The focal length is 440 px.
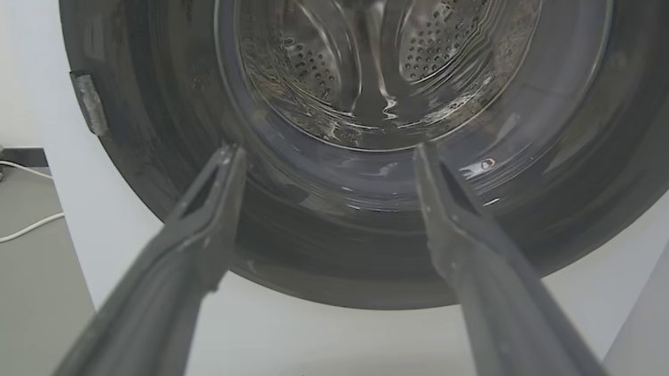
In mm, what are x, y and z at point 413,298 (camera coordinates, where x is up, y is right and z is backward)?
(-104, 75, -430)

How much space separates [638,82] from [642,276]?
0.274 meters

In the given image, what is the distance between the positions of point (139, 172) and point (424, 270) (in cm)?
26.2

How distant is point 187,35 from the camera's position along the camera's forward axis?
1.018ft

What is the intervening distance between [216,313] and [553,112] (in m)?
0.397

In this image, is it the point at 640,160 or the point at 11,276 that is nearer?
the point at 640,160

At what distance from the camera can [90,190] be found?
39.3 cm

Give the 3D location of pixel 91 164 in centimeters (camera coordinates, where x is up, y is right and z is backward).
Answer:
(2.0, -21.0, -37.6)

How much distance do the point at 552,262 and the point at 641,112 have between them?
15.4 cm

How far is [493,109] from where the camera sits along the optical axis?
416 millimetres

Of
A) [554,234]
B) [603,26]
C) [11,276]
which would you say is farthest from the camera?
[11,276]

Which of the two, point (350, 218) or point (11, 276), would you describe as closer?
point (350, 218)

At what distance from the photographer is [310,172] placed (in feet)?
1.343

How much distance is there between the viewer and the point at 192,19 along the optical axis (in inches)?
12.02

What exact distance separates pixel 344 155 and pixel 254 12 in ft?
0.532

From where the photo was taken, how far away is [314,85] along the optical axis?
39.2 centimetres

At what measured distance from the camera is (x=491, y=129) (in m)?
0.419

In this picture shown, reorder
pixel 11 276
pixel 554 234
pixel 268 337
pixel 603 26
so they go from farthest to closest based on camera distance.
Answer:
pixel 11 276 → pixel 268 337 → pixel 554 234 → pixel 603 26

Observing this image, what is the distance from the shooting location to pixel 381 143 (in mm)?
434

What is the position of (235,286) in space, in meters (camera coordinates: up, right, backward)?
(-0.102, -0.103, -0.469)

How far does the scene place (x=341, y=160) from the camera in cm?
42.9

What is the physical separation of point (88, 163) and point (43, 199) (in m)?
0.733

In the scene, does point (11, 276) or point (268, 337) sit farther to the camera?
point (11, 276)
